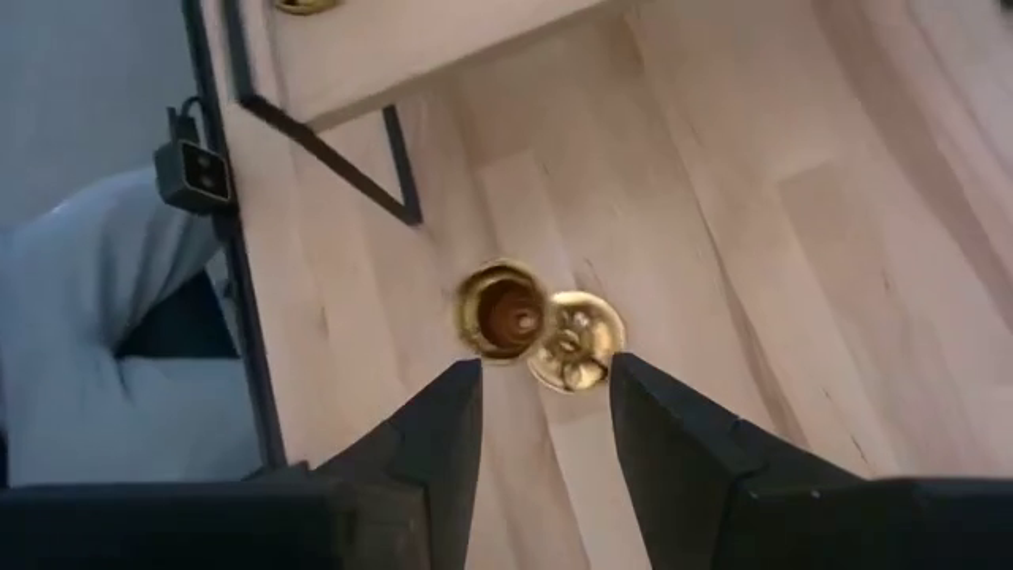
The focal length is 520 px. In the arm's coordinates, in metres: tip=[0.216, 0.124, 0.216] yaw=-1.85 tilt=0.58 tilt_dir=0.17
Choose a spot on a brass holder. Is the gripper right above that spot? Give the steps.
Brass holder: at (561, 331)
Spot straight below the gripper: (618, 373)
Offset right in the picture ≈ -0.036 m
Offset up in the picture ≈ 0.027 m
Picture right, in the arm's axes = (cos(yaw), sin(yaw)) = (cos(-1.85), sin(-1.85)) = (-0.276, -0.961)
Picture up, in the arm's axes = (-sin(yaw), cos(yaw)) = (0.961, -0.276)
Move = offset right × picture right + offset up × picture up = -0.036 × (-0.276, -0.961) + 0.027 × (0.961, -0.276) = (0.036, 0.027) m
Target = tip + move = (0.216, 0.124) + (0.036, 0.027) = (0.252, 0.151) m
Distance to move = √(0.036² + 0.027²) = 0.045 m
Lined up (within 0.02 m)? 0.045 ≥ 0.02, so no
